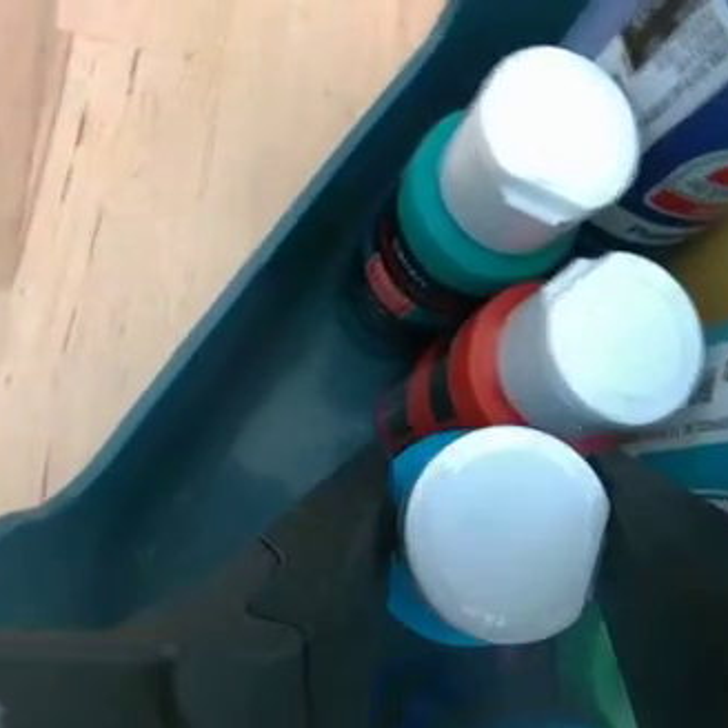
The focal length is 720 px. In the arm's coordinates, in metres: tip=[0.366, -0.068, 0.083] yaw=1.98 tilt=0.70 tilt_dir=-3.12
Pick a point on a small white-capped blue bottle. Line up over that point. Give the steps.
Small white-capped blue bottle: pixel (500, 529)
Where the gripper would land: (503, 525)
Offset right in the image ≈ -0.010 m
Offset up in the image ≈ -0.002 m
Image right, in the arm's axes = (cos(yaw), sin(yaw)) = (cos(1.98), sin(1.98)) = (-0.398, 0.917)
Image up, in the arm's axes = (-sin(yaw), cos(yaw)) = (-0.917, -0.398)
Move = offset right × image right + offset up × image up = -0.010 × (-0.398, 0.917) + (-0.002) × (-0.917, -0.398) = (0.006, -0.008) m
New position = tip + move = (0.366, -0.068) + (0.006, -0.008) = (0.372, -0.076) m
Length of the move = √(0.006² + (-0.008)²) = 0.010 m
Lined up before the move (within 0.02 m)? 0.010 < 0.02, so yes
